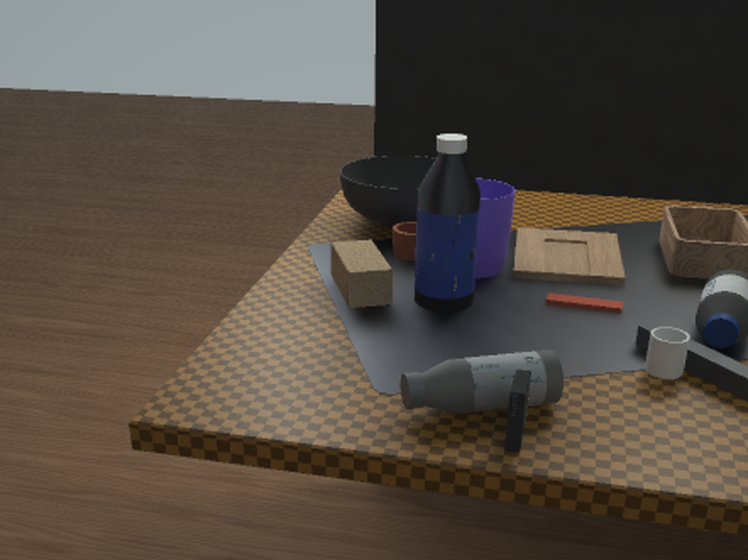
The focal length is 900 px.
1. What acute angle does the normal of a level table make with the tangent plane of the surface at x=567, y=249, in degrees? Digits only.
88
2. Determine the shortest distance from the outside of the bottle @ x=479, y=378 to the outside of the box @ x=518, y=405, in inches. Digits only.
0.5
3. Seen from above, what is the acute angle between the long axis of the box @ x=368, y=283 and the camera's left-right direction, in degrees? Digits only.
76
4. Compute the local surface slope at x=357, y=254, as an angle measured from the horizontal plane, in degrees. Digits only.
0
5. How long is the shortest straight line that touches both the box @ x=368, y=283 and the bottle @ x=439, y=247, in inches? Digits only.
1.0
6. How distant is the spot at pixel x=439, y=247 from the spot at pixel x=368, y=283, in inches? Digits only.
3.3
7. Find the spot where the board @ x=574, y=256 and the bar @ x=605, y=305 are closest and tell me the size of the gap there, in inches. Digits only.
2.1
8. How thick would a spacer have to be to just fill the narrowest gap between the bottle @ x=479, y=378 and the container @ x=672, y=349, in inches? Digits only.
4.2
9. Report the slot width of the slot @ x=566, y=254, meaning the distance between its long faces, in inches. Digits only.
2.0
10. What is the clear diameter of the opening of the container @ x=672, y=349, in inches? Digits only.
1.2
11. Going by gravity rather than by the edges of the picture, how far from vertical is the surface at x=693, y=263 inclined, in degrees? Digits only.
0
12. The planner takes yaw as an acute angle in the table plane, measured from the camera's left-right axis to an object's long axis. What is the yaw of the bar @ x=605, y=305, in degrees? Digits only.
17
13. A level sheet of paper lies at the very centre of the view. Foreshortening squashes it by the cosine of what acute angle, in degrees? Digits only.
68
